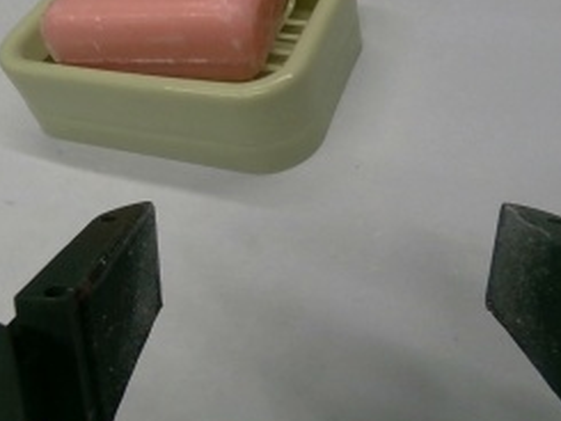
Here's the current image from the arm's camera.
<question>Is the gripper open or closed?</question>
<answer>Open</answer>
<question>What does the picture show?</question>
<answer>A pink bar of soap sits in a pale green dish on a white surface, with two dark gripper fingers in the foreground.</answer>
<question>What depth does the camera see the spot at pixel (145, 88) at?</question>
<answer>15.6 cm</answer>
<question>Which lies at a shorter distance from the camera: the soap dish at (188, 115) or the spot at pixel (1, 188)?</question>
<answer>The soap dish at (188, 115)</answer>
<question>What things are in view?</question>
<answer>Soap, soap dish, gripper fingers, white surface</answer>
